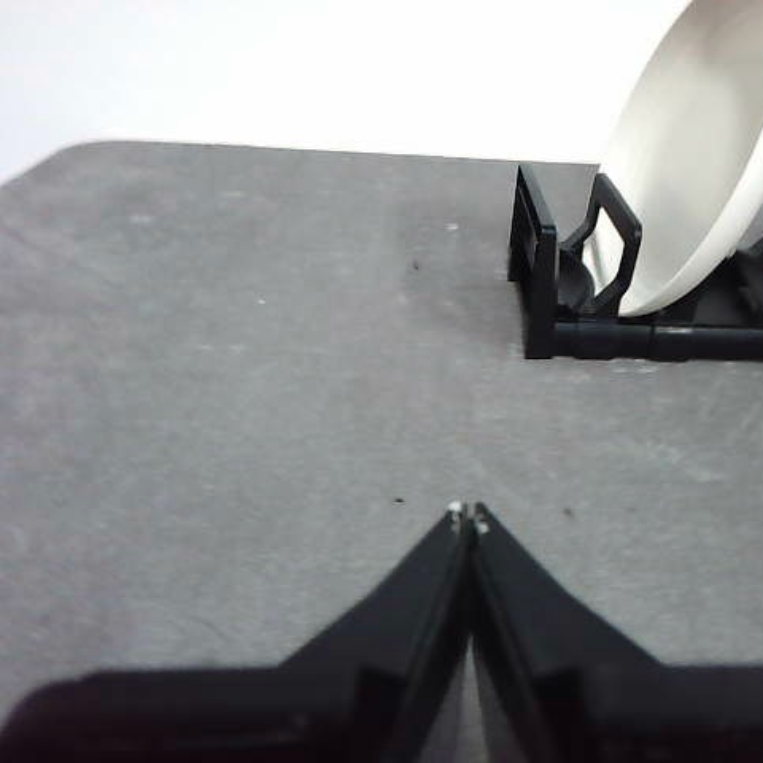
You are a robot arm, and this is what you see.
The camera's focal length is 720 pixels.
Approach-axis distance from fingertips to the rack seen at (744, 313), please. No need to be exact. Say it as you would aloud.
thirty-four centimetres
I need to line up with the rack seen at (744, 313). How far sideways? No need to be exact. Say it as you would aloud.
right eighteen centimetres
